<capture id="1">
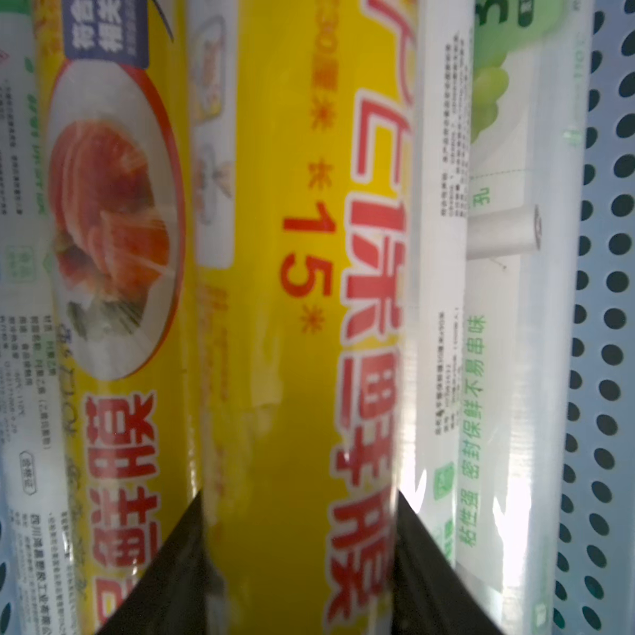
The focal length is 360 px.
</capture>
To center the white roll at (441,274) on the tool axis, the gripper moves 3.9 cm right and 5.1 cm up.
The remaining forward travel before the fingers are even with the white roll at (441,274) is 3.1 cm.
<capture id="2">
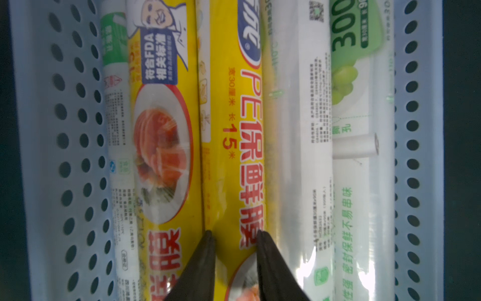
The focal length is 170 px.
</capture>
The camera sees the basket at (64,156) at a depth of 9.4 cm.
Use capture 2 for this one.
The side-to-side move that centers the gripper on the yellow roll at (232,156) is 0.3 cm left.
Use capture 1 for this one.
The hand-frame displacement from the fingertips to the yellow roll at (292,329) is 0.1 cm left, 5.8 cm up and 1.0 cm back.
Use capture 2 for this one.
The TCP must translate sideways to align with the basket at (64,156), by 9.7 cm left.
